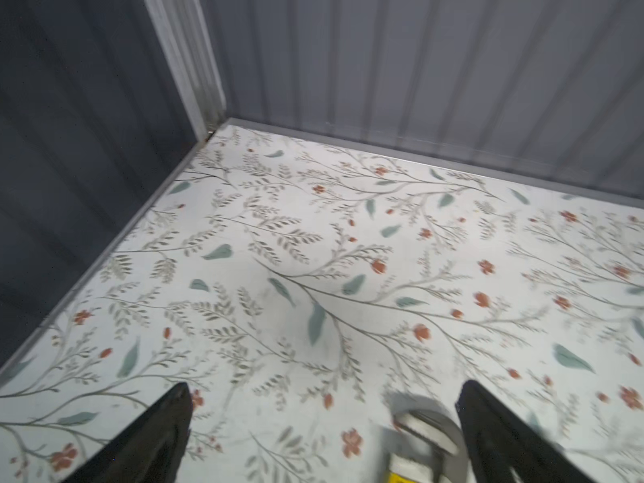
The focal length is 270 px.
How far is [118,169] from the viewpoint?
0.342 meters

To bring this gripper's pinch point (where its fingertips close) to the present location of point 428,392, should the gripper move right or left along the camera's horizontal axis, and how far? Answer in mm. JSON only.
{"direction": "right", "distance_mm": 88}

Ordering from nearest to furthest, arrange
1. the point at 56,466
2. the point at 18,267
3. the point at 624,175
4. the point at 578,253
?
the point at 56,466 → the point at 18,267 → the point at 578,253 → the point at 624,175

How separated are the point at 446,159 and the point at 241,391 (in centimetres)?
40.7

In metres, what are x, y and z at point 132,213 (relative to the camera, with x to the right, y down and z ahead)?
(-0.256, -0.035, 0.370)

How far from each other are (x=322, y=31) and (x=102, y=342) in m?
0.401

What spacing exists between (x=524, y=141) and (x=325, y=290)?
1.124 ft

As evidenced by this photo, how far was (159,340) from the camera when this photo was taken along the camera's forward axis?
0.246m

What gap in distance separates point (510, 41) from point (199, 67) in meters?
0.411

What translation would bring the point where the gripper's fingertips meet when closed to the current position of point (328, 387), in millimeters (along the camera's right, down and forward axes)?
(5, 62, 132)

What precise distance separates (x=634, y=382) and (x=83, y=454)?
444mm

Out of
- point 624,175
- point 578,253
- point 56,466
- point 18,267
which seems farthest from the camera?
point 624,175

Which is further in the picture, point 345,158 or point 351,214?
point 345,158

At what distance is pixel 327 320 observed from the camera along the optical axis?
0.258 metres

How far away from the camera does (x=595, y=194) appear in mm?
362

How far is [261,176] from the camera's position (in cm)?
36.8

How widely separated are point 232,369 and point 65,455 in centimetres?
12.3

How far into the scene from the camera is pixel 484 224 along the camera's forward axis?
32.5cm

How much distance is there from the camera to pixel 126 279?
280 mm

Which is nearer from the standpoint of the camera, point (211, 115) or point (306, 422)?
point (306, 422)

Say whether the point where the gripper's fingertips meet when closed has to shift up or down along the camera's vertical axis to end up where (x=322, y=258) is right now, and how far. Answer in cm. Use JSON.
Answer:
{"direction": "up", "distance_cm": 3.3}

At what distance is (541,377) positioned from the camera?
9.07 inches

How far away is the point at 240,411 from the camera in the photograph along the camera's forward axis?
216 mm

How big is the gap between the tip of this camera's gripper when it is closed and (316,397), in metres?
0.144

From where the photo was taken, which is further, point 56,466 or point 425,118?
point 425,118

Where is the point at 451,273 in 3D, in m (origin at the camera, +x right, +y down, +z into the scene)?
(0.138, 0.032, 0.287)

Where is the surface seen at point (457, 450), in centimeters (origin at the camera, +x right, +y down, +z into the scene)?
(9.3, 13.4, 18.5)
